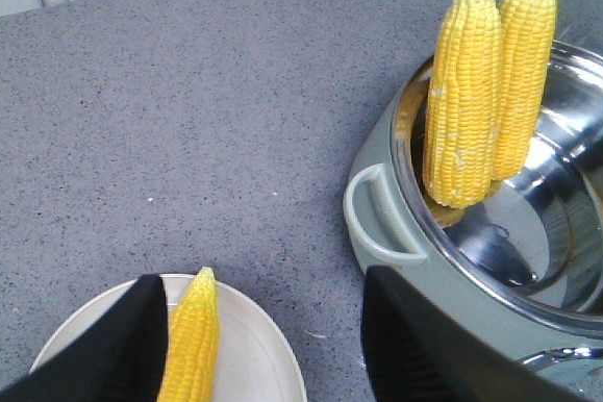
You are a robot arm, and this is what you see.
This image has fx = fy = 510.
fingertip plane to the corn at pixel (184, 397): 15.4 cm
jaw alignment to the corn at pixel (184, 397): left 4.7 cm, down 18.1 cm
